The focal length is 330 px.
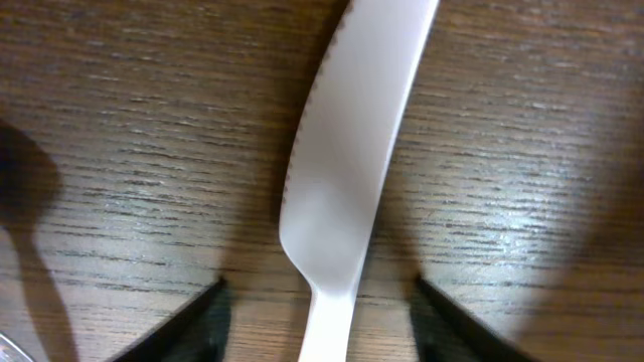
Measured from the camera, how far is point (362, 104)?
0.218 feet

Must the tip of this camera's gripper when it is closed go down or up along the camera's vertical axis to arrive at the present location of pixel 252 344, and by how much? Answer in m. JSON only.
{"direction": "down", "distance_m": 0.020}

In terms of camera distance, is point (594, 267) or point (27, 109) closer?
point (27, 109)

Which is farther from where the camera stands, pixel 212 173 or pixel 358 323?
pixel 358 323

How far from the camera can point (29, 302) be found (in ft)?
0.321

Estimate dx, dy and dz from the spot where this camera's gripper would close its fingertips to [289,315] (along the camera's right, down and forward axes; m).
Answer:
(-0.009, 0.007, 0.005)

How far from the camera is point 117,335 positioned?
0.346 feet

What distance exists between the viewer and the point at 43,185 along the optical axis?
78 millimetres

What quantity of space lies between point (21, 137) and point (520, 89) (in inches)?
4.26

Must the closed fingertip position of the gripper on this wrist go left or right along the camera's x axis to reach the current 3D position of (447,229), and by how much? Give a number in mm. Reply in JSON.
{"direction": "right", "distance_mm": 33}

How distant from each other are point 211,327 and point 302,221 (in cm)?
3.3

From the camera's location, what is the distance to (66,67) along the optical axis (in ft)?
0.212

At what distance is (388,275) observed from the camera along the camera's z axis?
92 mm

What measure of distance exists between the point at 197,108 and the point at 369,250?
55 millimetres

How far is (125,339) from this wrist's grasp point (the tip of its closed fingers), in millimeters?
68

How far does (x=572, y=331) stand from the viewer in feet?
0.343

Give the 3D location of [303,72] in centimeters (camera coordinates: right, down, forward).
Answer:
(-0.4, -2.2, 6.5)

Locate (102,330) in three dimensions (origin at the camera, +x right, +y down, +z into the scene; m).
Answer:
(-0.071, 0.048, 0.104)

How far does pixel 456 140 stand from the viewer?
0.072m

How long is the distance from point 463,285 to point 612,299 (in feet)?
0.153

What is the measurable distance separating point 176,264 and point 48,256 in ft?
0.115

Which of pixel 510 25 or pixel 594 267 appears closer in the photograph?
pixel 510 25

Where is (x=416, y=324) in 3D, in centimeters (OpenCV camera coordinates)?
(2.5, 3.9, 8.9)

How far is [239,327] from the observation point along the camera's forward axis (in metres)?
0.103

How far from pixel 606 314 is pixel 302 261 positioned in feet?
0.316
